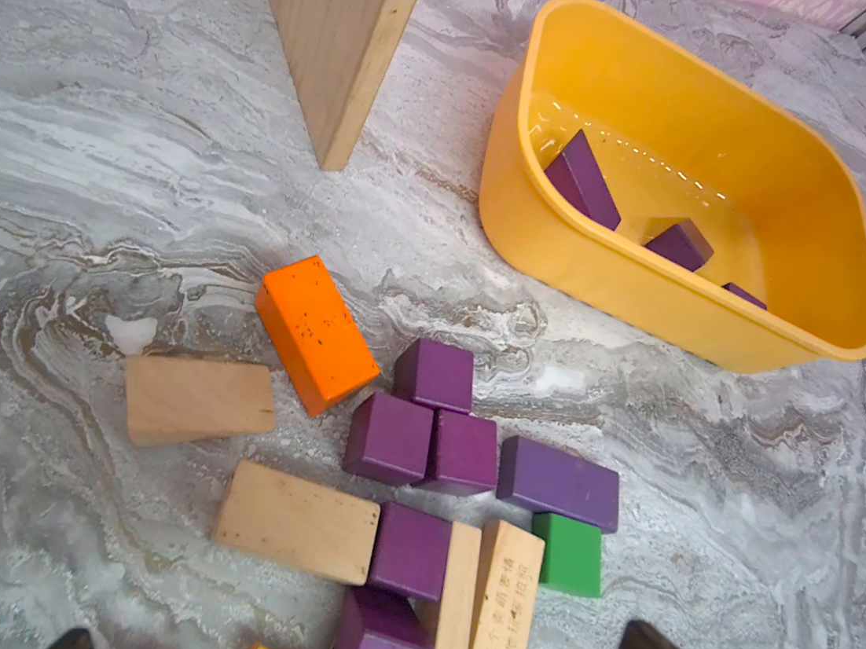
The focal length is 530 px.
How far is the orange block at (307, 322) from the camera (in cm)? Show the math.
Physical size ≈ 6.0 cm
Edges: (280, 270), (347, 397)
Size in pixels = √((347 − 280)² + (397 − 270)²) = 144 px
Depth = focal length × physical size ÷ size in pixels = 530 × 6.0 ÷ 144 = 22.1 cm
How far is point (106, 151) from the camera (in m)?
0.259
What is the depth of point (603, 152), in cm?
37.2
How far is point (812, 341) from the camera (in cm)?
27.5
